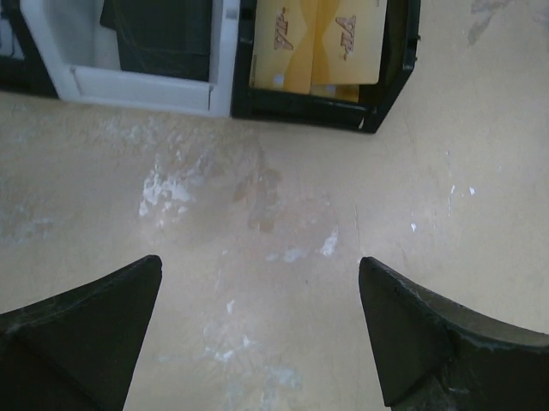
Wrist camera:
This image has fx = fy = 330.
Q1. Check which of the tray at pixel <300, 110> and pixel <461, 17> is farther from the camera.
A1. Pixel <461, 17>.

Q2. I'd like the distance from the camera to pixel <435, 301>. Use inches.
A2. 3.9 in.

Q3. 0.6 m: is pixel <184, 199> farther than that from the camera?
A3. No.

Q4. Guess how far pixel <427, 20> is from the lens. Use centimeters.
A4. 30.5 cm.

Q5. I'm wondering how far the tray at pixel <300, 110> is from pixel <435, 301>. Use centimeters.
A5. 18.9 cm.

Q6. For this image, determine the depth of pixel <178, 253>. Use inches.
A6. 11.5 in.

